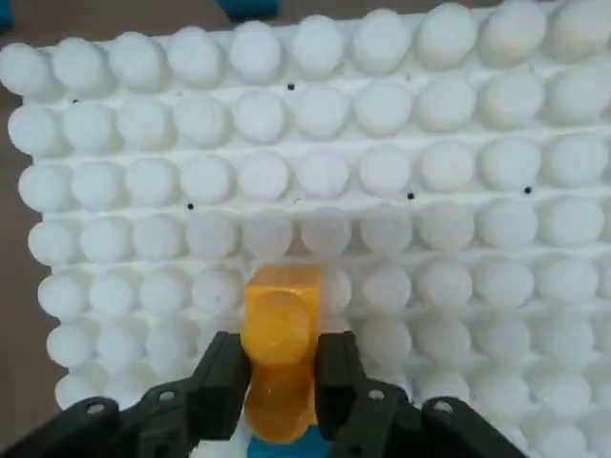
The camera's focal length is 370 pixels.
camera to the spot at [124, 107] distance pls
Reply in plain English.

Approximately 7.6 inches.

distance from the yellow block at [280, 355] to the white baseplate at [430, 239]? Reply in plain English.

Somewhere around 4.2 inches.

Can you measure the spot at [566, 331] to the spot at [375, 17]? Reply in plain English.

Best guess: 7.5 inches.

